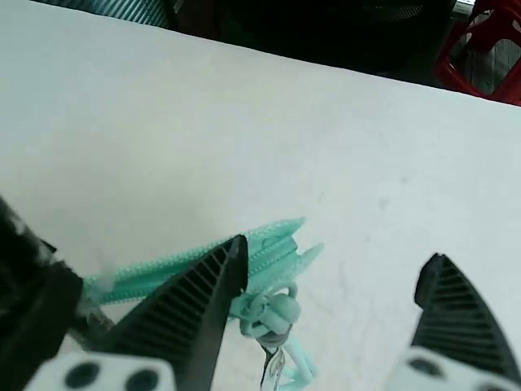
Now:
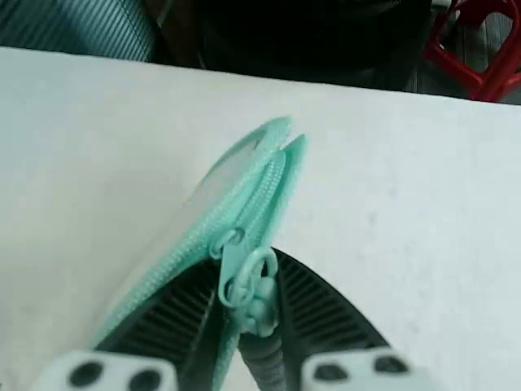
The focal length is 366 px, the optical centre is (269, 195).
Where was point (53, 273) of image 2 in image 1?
[47, 199]
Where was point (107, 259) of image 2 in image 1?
[109, 191]
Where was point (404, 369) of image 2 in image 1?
on the gripper
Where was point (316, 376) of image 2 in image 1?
on the gripper
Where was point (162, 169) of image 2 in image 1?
[178, 100]
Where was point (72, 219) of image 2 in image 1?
[73, 143]
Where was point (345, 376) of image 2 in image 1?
on the gripper
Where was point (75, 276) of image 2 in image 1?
[72, 205]
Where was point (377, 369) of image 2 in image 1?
on the gripper
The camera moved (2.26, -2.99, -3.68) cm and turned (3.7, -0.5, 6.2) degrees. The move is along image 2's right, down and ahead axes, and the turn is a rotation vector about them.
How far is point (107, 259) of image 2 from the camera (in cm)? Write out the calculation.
In image 1: (109, 191)
Lens distortion: small
Without the rotation = (109, 191) rotated by (-3.7, 0.5, -6.2) degrees = (114, 232)
Disparity in y = 232 − 259 = -27 px
Pixels from centre = 232 − 195 = 37 px
Depth = (focal length × move down − pixels from centre × move ahead) ÷ disparity = (366 × (-2.99) − 37 × (-3.68)) ÷ (-27) = (-1094.34 − (-136.16)) ÷ (-27) = -958.18 ÷ (-27) = 35.5 cm
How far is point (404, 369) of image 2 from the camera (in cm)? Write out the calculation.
In image 1: it moves with the camera, so can't triangulate
Depth by eye ≈ 7.6 cm
